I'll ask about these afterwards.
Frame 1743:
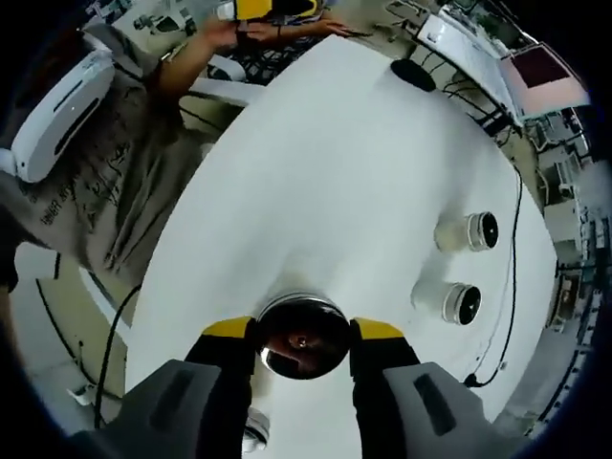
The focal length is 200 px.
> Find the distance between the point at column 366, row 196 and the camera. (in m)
approx. 0.242 m
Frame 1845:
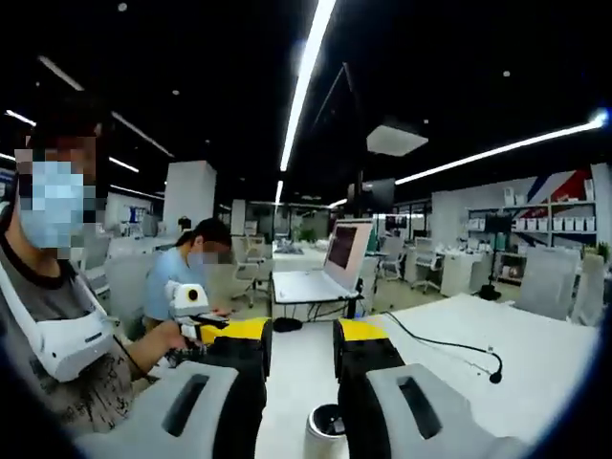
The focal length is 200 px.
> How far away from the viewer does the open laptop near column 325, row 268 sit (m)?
approx. 0.910 m
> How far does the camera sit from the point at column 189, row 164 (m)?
approx. 4.231 m
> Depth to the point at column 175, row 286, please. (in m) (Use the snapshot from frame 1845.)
approx. 0.338 m
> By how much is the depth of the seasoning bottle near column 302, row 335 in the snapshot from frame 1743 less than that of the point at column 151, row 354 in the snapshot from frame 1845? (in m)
0.177 m
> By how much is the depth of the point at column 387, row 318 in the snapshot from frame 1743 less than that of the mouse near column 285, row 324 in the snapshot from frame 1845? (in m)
0.373 m
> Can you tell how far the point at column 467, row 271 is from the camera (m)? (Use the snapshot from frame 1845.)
approx. 2.491 m
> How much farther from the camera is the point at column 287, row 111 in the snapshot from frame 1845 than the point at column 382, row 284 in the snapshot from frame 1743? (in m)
2.462 m
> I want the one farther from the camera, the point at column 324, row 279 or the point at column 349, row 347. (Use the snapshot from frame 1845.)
the point at column 324, row 279
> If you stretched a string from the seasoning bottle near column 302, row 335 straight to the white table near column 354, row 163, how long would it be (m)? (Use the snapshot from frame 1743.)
approx. 0.217 m
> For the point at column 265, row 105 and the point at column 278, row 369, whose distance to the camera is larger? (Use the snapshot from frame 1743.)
the point at column 265, row 105
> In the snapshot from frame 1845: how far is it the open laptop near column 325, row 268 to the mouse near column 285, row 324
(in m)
approx. 0.374 m
